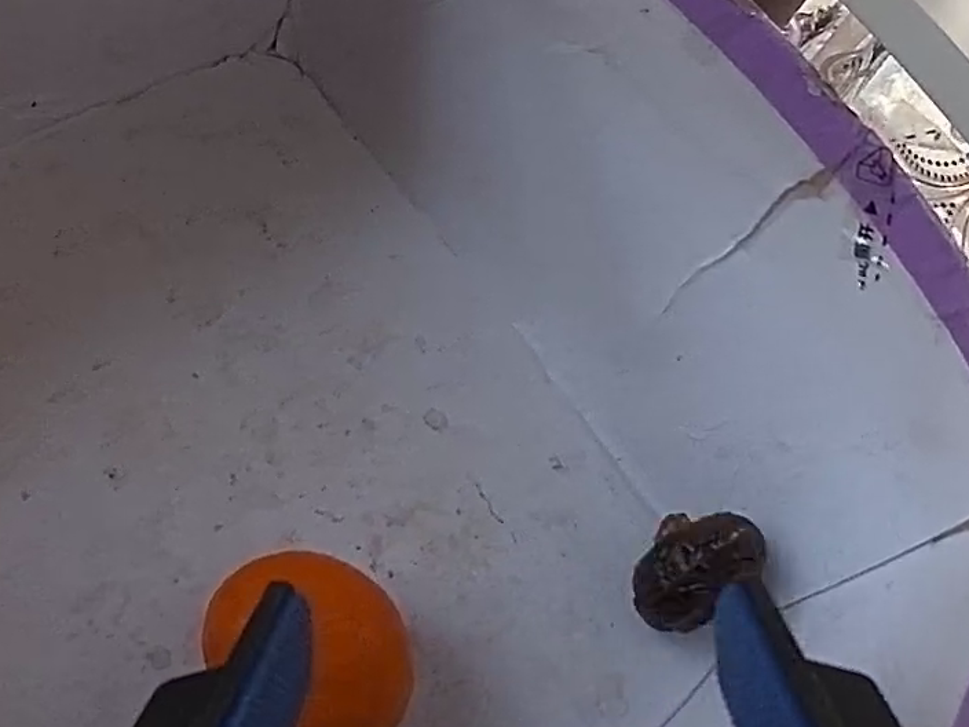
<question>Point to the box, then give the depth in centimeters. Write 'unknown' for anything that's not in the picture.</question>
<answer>(881, 214), 17.1 centimetres</answer>
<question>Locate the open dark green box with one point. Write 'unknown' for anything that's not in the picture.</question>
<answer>unknown</answer>
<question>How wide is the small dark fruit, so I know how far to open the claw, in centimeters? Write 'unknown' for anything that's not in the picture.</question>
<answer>3.5 centimetres or so.</answer>
